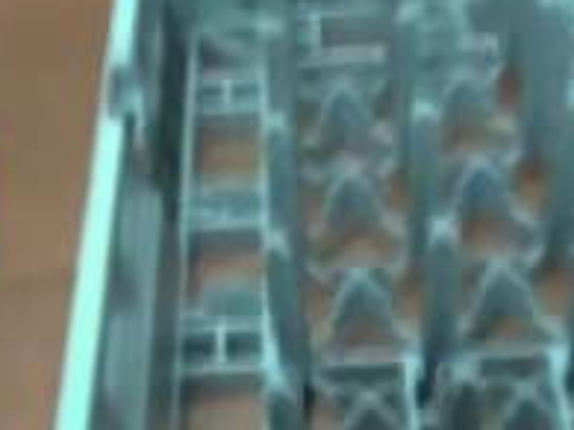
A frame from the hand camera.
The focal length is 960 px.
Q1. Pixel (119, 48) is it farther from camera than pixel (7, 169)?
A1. Nope.

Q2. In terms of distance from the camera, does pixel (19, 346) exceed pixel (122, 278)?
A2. Yep.

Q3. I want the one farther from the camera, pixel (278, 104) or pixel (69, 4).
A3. Pixel (69, 4).

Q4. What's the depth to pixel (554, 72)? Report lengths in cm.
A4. 41.8 cm.

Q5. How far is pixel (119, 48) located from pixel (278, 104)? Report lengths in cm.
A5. 10.7 cm.

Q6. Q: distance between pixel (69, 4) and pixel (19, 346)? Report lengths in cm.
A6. 23.7 cm.

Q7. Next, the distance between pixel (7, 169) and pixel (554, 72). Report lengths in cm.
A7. 26.2 cm.

